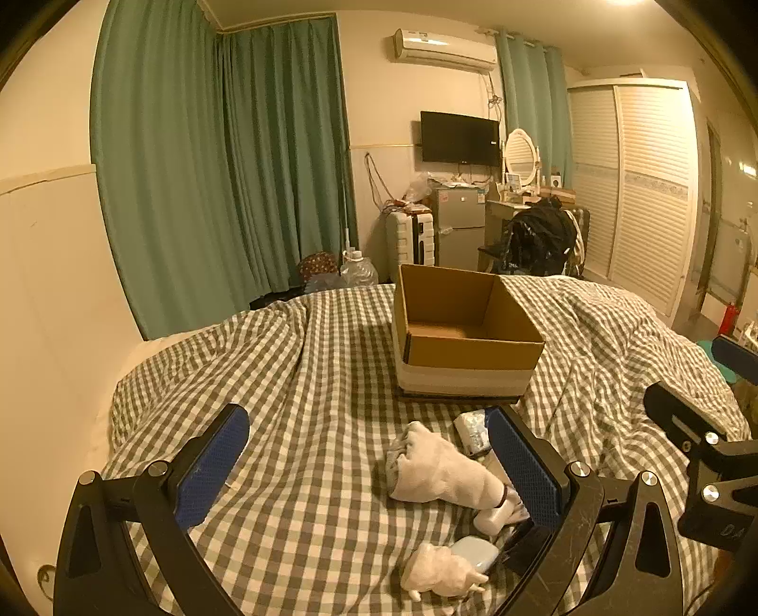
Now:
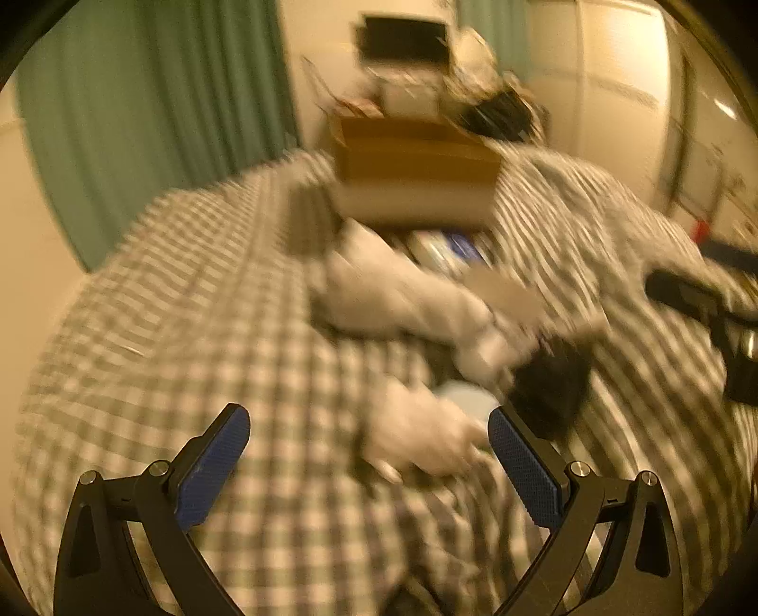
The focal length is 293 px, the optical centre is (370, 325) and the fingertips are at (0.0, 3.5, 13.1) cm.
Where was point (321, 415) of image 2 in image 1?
[374, 557]
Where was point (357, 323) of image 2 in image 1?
[408, 498]
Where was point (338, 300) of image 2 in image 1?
[397, 483]
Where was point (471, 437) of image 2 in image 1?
[472, 577]
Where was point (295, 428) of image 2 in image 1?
[354, 565]
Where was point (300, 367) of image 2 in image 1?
[364, 527]
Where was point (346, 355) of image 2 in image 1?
[396, 517]
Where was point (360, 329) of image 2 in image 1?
[409, 501]
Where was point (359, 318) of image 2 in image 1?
[409, 495]
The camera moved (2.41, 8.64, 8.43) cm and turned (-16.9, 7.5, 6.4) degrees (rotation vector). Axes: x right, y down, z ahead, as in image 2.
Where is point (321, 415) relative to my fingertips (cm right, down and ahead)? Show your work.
Match in image 1: (374, 557)
Lens distortion: too large to triangulate
Estimated depth ~ 16.6 cm
Right of the camera ~ -2.8 cm
Down from the camera ~ 5.3 cm
From the fingertips = (right, down, depth) - fingertips = (-2.8, 5.3, 16.6) - (0.0, 3.5, 13.1) = (-2.8, 1.8, 3.5) cm
Would the fingertips close on that exact spot? no
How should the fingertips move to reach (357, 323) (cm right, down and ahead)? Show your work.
Match in image 1: (408, 498)
Lens distortion: too large to triangulate
Estimated depth ~ 21.1 cm
Right of the camera = (x - centre x) * depth / focal length = (357 - 370) * 21.1 / 293 = -0.9 cm
Down from the camera = (y - centre y) * depth / focal length = (323 - 325) * 21.1 / 293 = -0.1 cm
From the fingertips = (right, down, depth) - fingertips = (-0.9, -0.1, 21.1) - (0.0, 3.5, 13.1) = (-0.9, -3.6, 8.0) cm
Would the fingertips close on that exact spot? no
